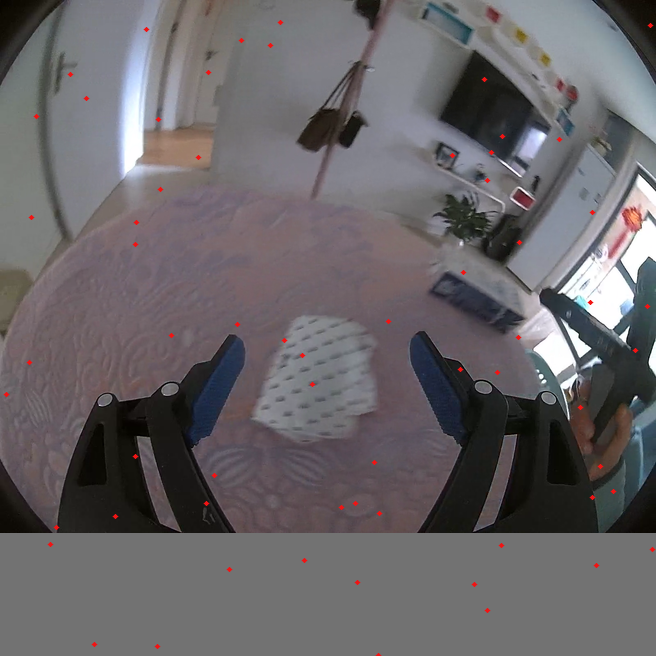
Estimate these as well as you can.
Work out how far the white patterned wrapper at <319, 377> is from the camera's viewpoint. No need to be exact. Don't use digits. one hundred forty-seven millimetres
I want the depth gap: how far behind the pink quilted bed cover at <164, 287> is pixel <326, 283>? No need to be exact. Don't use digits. fifty-five millimetres
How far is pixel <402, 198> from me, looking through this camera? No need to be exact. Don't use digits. one thousand eight hundred six millimetres
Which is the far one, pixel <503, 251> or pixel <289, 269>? pixel <503, 251>
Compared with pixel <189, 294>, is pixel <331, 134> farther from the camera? yes
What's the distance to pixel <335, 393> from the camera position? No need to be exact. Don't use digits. one hundred forty-five millimetres
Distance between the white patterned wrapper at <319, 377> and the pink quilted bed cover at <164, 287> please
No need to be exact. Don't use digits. one hundred thirty-seven millimetres
